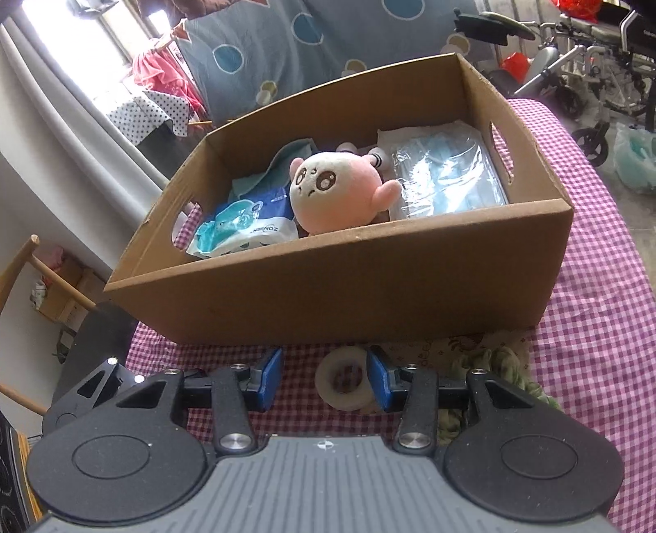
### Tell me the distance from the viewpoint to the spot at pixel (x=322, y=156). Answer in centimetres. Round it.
27 centimeters

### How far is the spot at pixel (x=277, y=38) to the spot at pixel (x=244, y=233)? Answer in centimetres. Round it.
156 centimeters

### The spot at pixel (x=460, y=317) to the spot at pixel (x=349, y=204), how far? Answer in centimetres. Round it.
13 centimeters

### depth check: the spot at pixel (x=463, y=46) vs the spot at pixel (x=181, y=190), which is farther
the spot at pixel (x=463, y=46)

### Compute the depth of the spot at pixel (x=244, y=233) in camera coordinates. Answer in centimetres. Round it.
30 centimeters

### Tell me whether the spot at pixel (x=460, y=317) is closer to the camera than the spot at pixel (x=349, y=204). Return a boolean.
true

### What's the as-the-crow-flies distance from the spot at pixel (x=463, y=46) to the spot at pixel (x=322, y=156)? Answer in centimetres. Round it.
145 centimeters

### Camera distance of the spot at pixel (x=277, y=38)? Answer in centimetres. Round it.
124 centimeters

